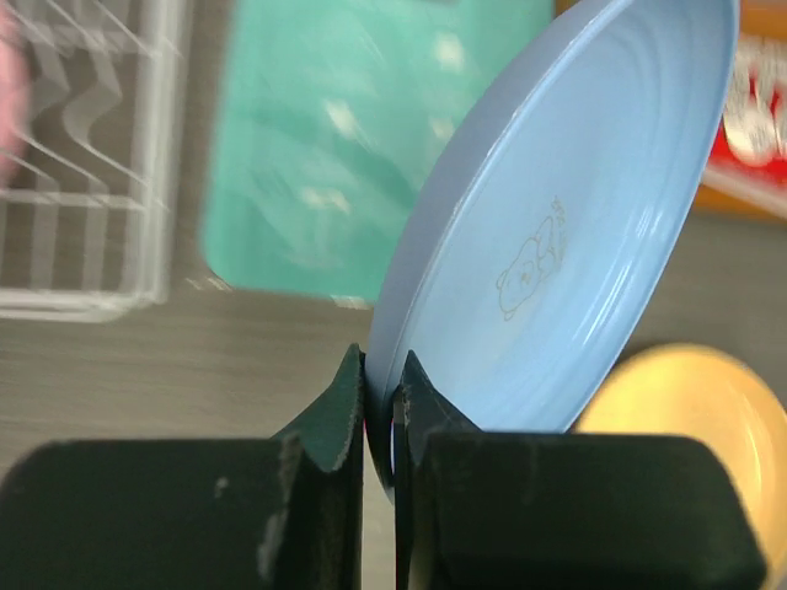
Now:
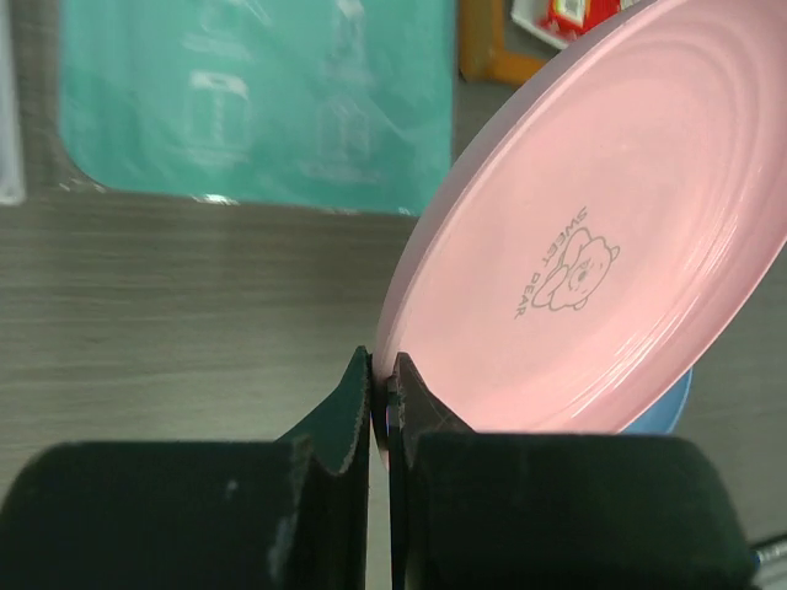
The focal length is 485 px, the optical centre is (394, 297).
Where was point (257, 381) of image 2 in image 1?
hidden
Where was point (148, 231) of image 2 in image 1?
[254, 320]
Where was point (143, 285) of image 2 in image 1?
[245, 365]
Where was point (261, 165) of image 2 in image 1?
[353, 266]
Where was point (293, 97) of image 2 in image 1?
[386, 208]
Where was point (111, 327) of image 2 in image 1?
[216, 399]
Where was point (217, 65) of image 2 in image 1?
[324, 183]
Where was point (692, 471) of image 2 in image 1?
on the gripper
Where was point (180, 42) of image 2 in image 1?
[296, 166]
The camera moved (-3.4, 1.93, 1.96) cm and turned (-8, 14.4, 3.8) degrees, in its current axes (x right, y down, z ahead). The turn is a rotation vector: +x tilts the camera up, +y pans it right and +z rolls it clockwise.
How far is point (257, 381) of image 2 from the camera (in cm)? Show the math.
Same point in image 1: hidden, so can't triangulate
Depth by eye ≈ 31.6 cm
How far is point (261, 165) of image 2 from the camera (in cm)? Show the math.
Same point in image 1: (353, 266)
Lens distortion: small
With the camera's turn undone = (353, 266) rotated by (8, -14.4, -3.8) degrees = (218, 200)
Shift in x = 218 − 261 = -43 px
Pixels from centre = 218 − 394 = -176 px
Depth = (focal length × move right − pixels from centre × move ahead) / shift = (485 × (-3.4) − (-176) × 1.96) / (-43) = (-1649 − (-344.96)) / (-43) = -1304.04 / (-43) = 30.3 cm
